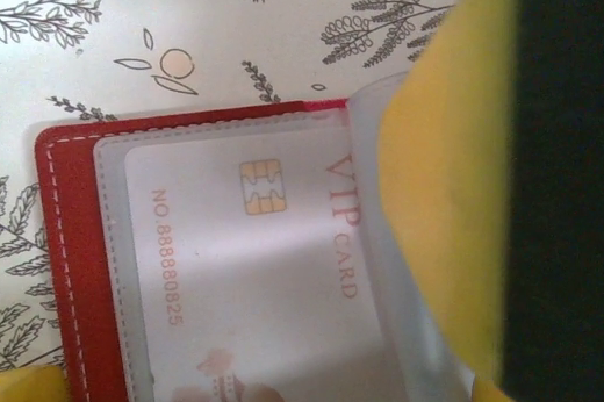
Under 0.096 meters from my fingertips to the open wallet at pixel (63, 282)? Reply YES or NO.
YES

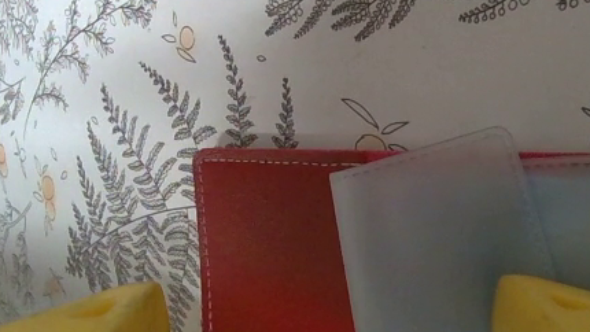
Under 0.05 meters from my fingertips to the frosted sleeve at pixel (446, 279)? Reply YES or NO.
YES

